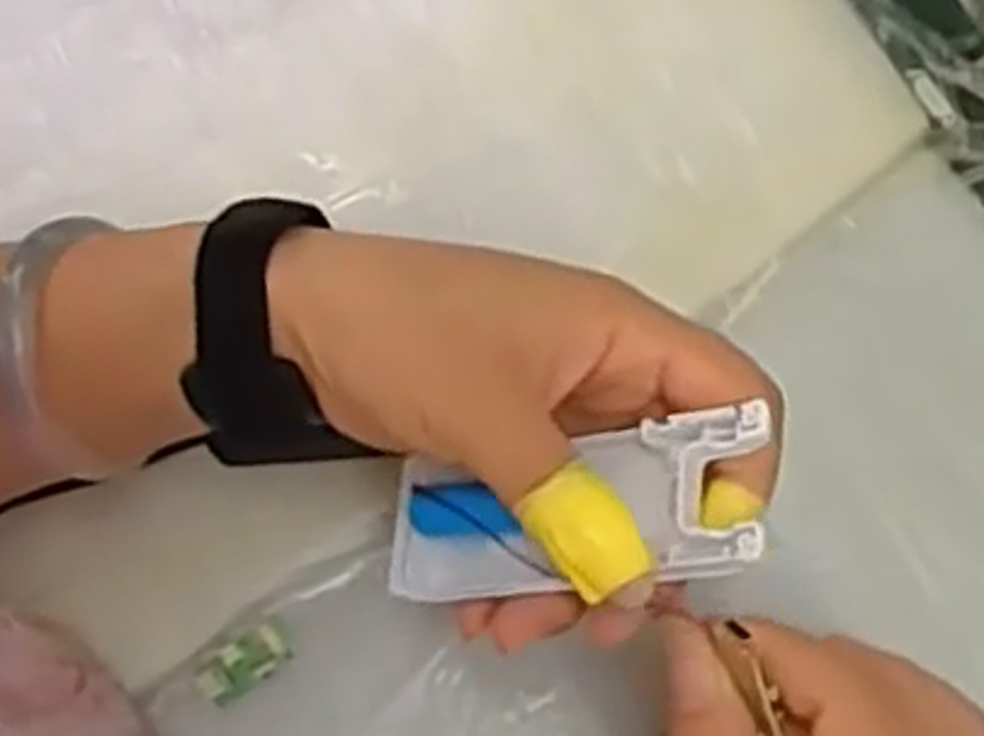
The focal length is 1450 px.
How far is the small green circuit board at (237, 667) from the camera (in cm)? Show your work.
Edges: (199, 689), (284, 632)
True span ≈ 3.1 cm
Span in pixels = sqrt((284 - 199)^2 + (689 - 632)^2) = 102 px
Distance from the camera = focal length * true span / span in pixels = 1450 * 3.1 / 102 = 44.1 cm
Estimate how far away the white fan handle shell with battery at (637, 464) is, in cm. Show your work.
Edges: (395, 509), (772, 440)
True span ≈ 9.4 cm
Span in pixels = sqrt((772 - 395)^2 + (509 - 440)^2) = 383 px
Distance from the camera = focal length * true span / span in pixels = 1450 * 9.4 / 383 = 35.6 cm
